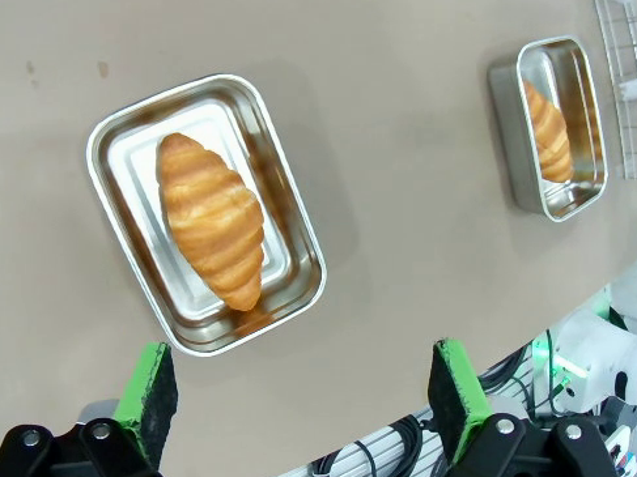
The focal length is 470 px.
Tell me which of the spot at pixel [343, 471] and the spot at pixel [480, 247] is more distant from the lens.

the spot at pixel [343, 471]

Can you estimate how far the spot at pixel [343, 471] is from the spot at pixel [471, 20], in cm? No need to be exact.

62 cm

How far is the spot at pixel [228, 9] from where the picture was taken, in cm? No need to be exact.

34 cm

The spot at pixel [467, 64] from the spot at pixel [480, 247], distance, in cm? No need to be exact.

19 cm

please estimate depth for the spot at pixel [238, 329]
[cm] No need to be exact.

36 cm

